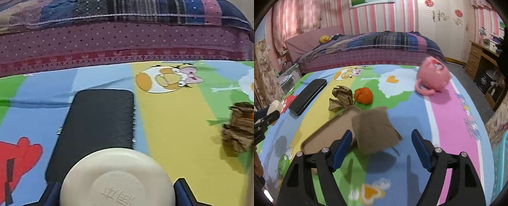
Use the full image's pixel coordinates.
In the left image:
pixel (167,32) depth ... 99cm
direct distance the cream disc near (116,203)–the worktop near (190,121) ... 19cm
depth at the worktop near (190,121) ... 27cm
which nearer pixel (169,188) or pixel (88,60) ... Pixel (169,188)
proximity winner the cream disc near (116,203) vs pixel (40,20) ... The cream disc near (116,203)
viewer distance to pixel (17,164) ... 22cm
